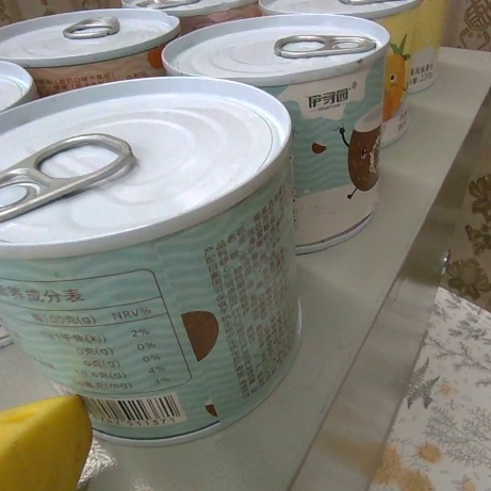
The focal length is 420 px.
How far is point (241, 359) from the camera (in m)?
0.09
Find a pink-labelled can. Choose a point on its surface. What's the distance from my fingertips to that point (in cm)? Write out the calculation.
Where the fingertips would meet: at (297, 413), depth ≈ 9.3 cm
Pink-labelled can: at (71, 50), depth ≈ 14.5 cm
Ahead = object depth − fingertip depth = 14.5 − 9.3 = 5.2 cm
Right of the fingertips ≈ -7.9 cm
Down from the fingertips ≈ -10.8 cm
Distance = √(ahead² + right² + down²) = √(5.2² + (-7.9)² + (-10.8)²) = 14.4 cm
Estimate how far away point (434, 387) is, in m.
0.49
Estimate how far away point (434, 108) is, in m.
0.24
